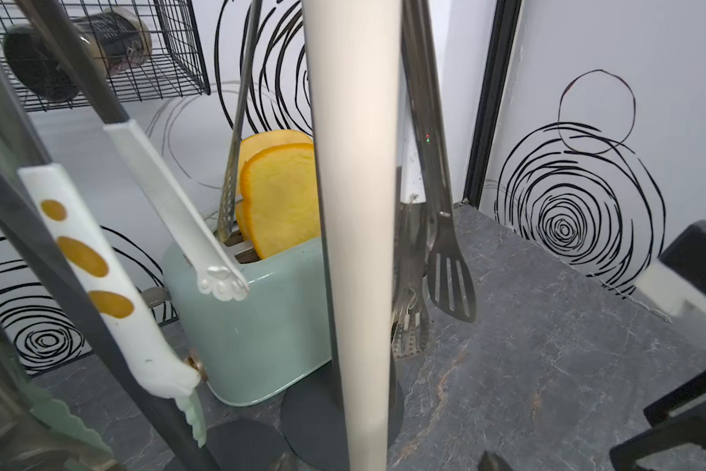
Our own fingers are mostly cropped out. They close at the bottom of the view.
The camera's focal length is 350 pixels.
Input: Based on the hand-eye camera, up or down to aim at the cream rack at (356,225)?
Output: up
